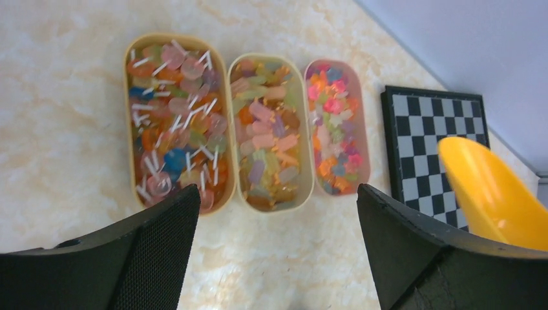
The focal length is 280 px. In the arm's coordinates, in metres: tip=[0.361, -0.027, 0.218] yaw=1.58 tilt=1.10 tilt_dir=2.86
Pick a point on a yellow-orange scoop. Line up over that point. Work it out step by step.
Yellow-orange scoop: pixel (505, 212)
Spot straight below the gripper: (193, 195)
Offset right in the picture ≈ 0.207 m
Offset up in the picture ≈ -0.016 m
Picture right, in the arm's axes = (cos(yaw), sin(yaw)) = (cos(1.58), sin(1.58)) = (-0.009, 1.000)
Picture up, in the arm's axes = (-sin(yaw), cos(yaw)) = (-1.000, -0.009)
Move = offset right * picture right + offset up * picture up = 0.207 * (-0.009, 1.000) + (-0.016) * (-1.000, -0.009) = (0.014, 0.207) m
Goal = tip + move = (0.361, -0.027) + (0.014, 0.207) = (0.375, 0.180) m
Distance to move = sqrt(0.014^2 + 0.207^2) = 0.207 m
Already lined up (within 0.02 m)? 0.207 >= 0.02, so no
